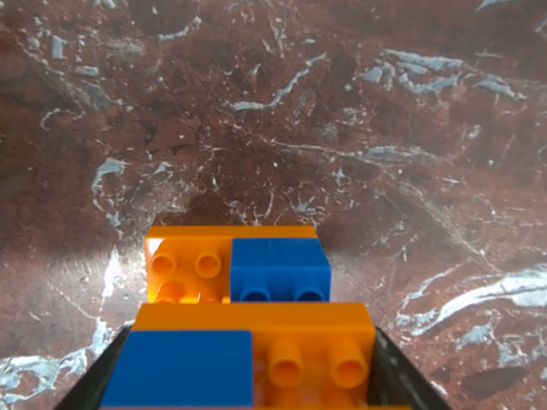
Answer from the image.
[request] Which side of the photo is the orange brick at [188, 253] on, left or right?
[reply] left
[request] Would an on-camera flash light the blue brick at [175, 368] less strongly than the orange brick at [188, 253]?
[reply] no
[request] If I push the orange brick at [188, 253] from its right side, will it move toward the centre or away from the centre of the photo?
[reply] away from the centre
